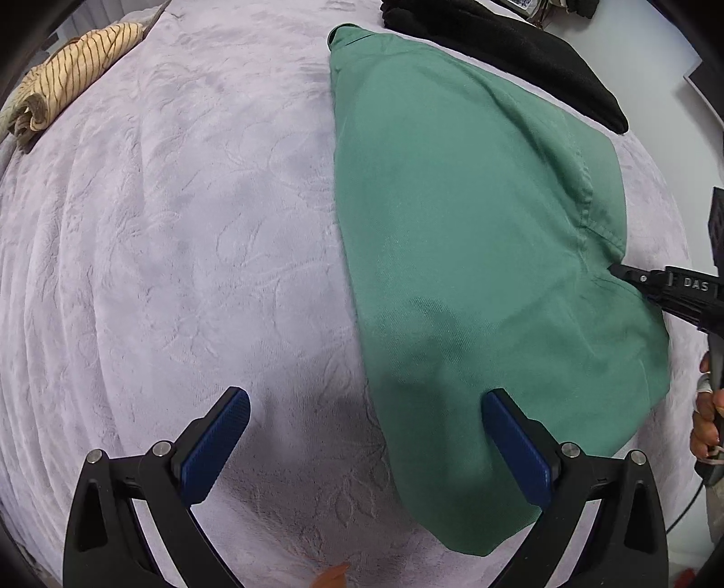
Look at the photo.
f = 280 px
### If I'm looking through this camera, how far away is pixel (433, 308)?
125 mm

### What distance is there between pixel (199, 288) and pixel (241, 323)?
34 mm

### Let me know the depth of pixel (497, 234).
137 mm

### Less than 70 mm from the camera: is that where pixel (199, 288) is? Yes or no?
no

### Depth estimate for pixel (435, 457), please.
110 mm

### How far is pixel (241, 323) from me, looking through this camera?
131 mm

